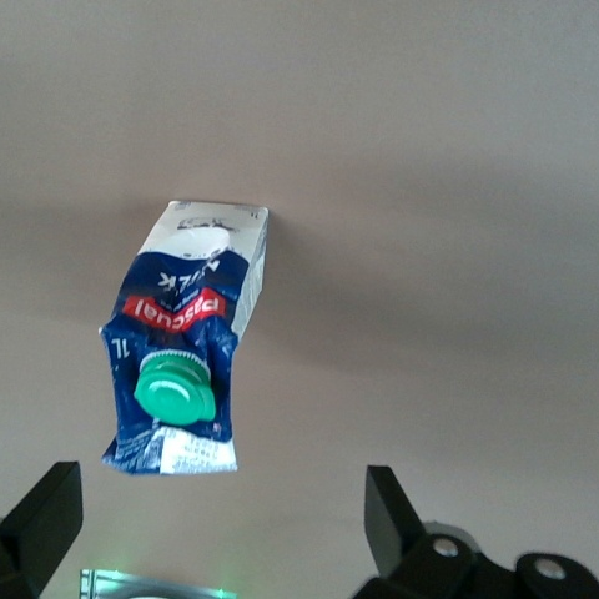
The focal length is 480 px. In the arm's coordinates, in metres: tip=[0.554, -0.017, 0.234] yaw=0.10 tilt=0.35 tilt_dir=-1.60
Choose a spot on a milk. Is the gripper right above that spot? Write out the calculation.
Milk: at (189, 362)
Where the gripper would land: (249, 306)
Gap right in the picture ≈ -0.020 m
Gap up in the picture ≈ 0.015 m, ignoring height (the point only appears below the landing spot because of the viewpoint)
Picture right, in the arm's axes = (cos(yaw), sin(yaw)) = (cos(0.10), sin(0.10)) = (0.995, 0.100)
Picture up, in the arm's axes = (-sin(yaw), cos(yaw)) = (-0.100, 0.995)
Move = gap right × picture right + gap up × picture up = -0.020 × (0.995, 0.100) + 0.015 × (-0.100, 0.995) = (-0.021, 0.013) m
Goal = tip + move = (0.554, -0.017) + (-0.021, 0.013) = (0.533, -0.004) m
Distance to move = √((-0.021)² + 0.013²) = 0.025 m
Lined up (within 0.02 m)? 0.025 ≥ 0.02, so no
